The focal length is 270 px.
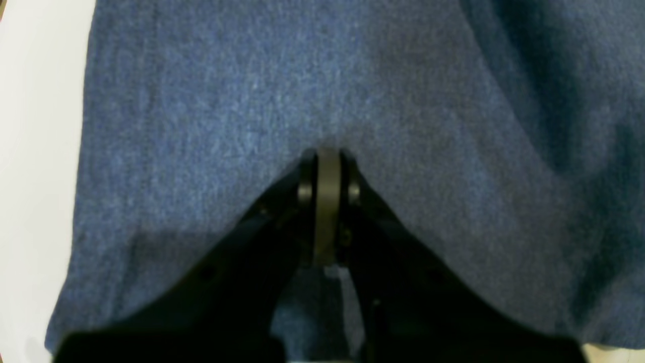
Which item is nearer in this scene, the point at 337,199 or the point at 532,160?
the point at 337,199

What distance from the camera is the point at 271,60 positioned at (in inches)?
4.69

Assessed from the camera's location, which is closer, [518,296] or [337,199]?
[337,199]

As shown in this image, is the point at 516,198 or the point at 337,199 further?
the point at 516,198

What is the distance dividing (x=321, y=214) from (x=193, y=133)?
69 mm

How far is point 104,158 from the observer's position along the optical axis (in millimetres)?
115

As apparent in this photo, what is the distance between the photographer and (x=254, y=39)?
118 mm

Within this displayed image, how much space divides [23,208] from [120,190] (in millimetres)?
37

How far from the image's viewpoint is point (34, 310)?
0.368 ft

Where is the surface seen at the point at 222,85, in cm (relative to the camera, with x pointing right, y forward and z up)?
(-4.6, 11.8, 4.3)

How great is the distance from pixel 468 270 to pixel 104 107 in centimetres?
17.8

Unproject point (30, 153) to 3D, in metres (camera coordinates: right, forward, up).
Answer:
(-0.121, 0.109, 0.013)

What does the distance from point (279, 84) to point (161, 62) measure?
5.1 cm

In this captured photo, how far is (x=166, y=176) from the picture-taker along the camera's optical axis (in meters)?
0.118

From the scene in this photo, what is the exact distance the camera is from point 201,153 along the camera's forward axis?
0.390ft

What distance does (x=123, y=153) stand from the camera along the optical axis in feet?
0.380

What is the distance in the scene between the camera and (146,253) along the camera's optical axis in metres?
0.120

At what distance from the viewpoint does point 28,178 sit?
0.109 meters

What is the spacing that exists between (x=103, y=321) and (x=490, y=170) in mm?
187

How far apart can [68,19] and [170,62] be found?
0.135ft

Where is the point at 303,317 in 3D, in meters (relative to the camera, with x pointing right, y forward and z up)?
(-0.011, 0.122, -0.059)
